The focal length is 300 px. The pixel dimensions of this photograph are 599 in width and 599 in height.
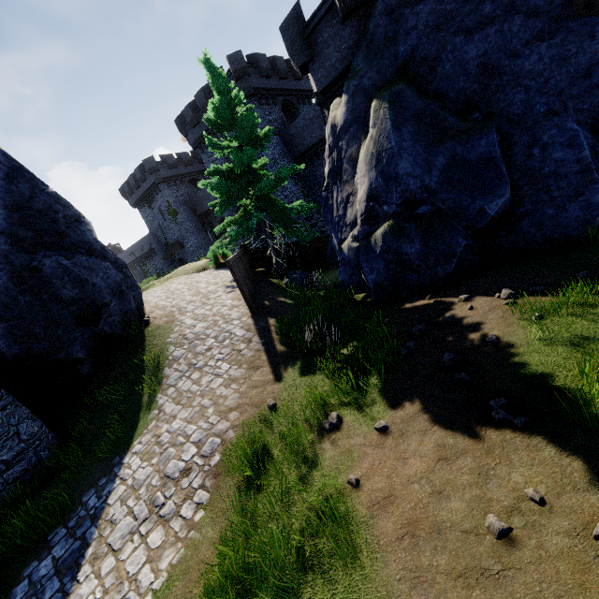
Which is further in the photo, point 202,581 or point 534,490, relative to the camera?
point 202,581

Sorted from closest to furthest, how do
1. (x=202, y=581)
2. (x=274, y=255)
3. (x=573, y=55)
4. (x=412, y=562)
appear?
(x=412, y=562)
(x=202, y=581)
(x=573, y=55)
(x=274, y=255)

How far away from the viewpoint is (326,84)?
14133 mm

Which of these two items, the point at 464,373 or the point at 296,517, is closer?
the point at 296,517

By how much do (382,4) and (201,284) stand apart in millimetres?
13232

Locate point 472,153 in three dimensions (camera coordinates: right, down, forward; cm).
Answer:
(477, -402, 827)

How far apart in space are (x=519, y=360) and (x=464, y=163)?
19.8 ft

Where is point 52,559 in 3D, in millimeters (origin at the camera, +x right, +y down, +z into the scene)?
(-4149, 4370, 5039)

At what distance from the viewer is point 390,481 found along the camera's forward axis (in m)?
3.91

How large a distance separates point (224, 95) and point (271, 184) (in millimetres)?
5146

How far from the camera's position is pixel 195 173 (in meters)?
43.6

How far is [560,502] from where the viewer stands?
298 centimetres

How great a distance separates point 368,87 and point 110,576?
14323 mm

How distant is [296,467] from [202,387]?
3712 mm

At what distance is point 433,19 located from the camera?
363 inches

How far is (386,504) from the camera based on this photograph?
367cm

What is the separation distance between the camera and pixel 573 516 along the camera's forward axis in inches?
112

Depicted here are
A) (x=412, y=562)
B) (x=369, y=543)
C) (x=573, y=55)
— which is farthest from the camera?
(x=573, y=55)

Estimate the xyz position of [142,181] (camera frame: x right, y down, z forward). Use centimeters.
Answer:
(-2149, -1623, 4106)

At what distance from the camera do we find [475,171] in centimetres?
816

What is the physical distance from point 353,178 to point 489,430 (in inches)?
391

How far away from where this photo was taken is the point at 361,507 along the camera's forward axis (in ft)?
12.3

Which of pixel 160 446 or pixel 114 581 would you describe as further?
pixel 160 446
